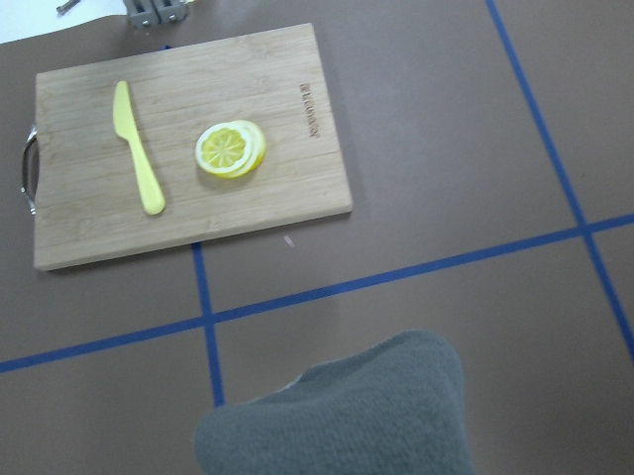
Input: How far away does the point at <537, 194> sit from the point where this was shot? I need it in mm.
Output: Close to 482 mm.
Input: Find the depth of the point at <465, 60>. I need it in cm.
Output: 53.7 cm.
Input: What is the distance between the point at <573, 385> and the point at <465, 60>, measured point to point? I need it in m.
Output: approx 0.368 m
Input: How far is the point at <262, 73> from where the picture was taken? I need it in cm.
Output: Somewhere near 52.4 cm.
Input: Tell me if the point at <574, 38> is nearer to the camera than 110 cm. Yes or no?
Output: Yes.
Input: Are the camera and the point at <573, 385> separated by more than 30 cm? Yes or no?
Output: Yes.
